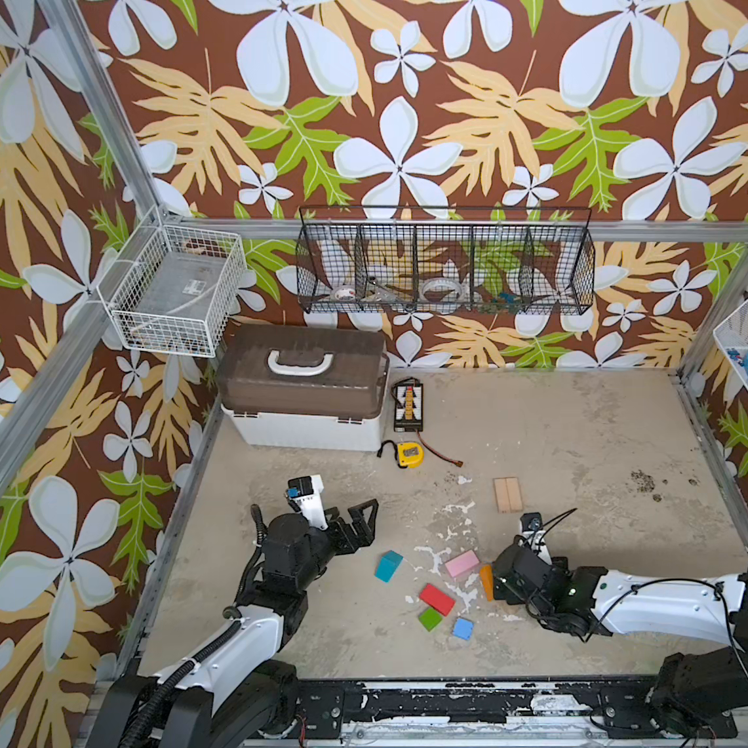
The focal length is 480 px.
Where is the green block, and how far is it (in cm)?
(430, 618), 84.6 cm
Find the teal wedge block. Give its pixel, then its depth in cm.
(386, 565), 88.9 cm
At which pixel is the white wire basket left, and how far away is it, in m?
(174, 290), 0.869 m
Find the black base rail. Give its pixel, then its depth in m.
(314, 708), 0.752 m
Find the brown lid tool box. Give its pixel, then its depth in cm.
(280, 385), 91.6 cm
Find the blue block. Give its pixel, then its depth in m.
(464, 629), 0.831 m
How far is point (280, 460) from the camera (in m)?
1.060
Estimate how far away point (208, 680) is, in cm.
47.0
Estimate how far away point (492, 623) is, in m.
0.845
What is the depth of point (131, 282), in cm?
81.8
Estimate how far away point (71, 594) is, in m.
0.724
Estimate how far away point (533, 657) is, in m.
0.812
